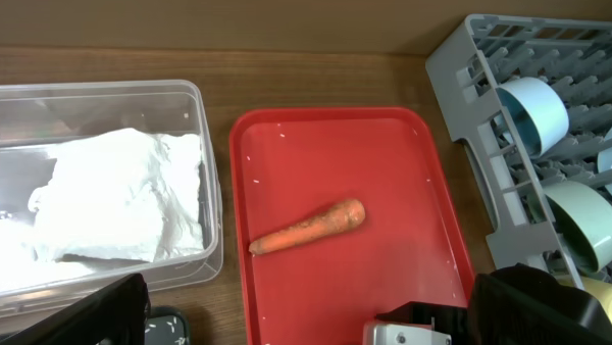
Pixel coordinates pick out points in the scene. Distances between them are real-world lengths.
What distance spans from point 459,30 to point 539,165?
25.3 cm

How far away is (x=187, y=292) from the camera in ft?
1.20

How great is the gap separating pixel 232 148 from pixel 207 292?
17.5 centimetres

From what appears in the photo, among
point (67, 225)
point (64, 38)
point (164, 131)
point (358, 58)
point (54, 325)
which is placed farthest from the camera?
point (358, 58)

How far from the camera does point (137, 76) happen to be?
45.1cm

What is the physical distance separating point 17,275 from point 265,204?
26.1 cm

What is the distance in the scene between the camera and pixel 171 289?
0.36 m

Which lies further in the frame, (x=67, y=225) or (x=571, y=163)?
(x=571, y=163)

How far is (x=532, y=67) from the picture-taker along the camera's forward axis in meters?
0.57

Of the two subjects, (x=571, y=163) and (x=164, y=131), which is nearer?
(x=164, y=131)

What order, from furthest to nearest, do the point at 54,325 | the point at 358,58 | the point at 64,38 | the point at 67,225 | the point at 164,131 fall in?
the point at 358,58 → the point at 64,38 → the point at 164,131 → the point at 67,225 → the point at 54,325

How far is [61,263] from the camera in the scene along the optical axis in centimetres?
33.9

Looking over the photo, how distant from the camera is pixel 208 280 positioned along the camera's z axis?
0.37m

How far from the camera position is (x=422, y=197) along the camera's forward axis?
0.47 m

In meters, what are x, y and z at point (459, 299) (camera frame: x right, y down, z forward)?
(0.201, 0.167, 0.427)

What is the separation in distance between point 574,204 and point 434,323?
0.23m

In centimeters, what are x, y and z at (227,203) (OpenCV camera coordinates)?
(-9.6, 3.8, 40.9)

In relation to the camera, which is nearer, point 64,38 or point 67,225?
point 67,225

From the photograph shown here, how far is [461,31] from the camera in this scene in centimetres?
49.4

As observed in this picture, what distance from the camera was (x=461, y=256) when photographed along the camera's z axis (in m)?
0.44

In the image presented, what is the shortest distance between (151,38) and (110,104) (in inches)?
6.07

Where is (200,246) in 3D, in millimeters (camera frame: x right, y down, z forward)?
(-114, 80, 359)
